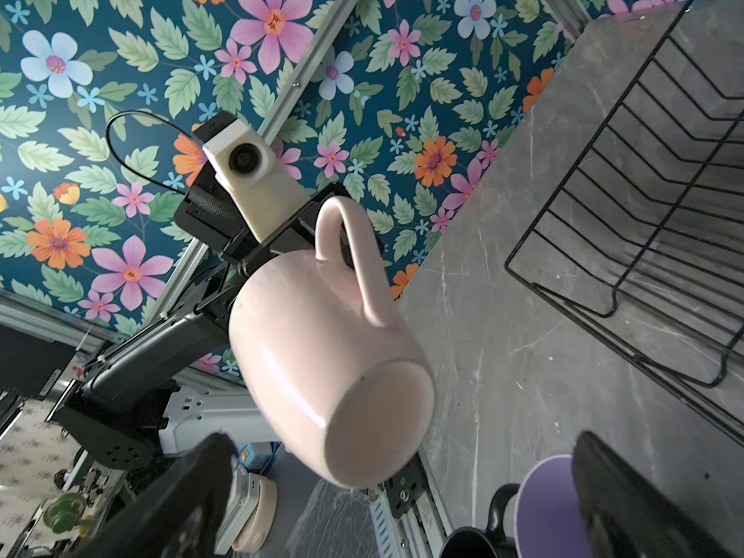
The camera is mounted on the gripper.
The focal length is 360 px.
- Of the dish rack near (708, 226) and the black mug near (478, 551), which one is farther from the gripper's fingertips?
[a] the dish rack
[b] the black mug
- [a] the dish rack
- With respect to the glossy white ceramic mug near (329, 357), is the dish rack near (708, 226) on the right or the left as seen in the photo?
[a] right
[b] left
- [a] right
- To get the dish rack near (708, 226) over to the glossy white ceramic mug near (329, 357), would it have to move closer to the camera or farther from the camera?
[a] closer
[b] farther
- [a] closer
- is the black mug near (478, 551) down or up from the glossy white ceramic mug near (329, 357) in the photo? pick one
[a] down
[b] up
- [a] down
